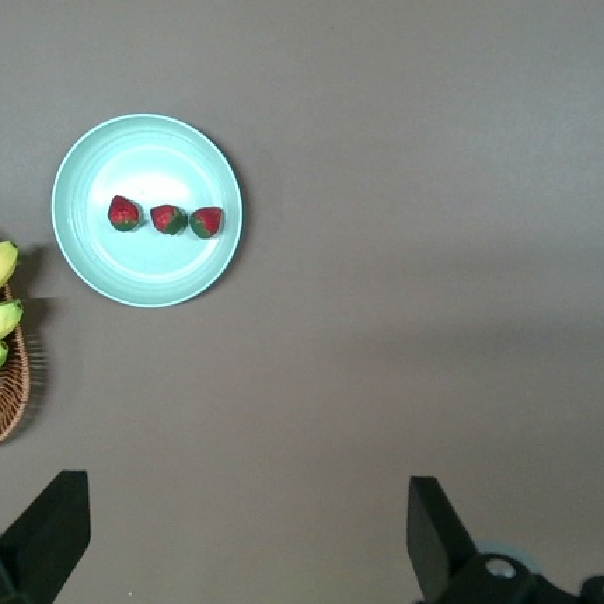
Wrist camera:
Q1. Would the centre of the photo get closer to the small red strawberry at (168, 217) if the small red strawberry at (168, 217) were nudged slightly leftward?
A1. No

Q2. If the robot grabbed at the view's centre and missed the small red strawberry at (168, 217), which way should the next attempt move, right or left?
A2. Left

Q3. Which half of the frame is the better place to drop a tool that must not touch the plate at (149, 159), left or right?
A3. Right

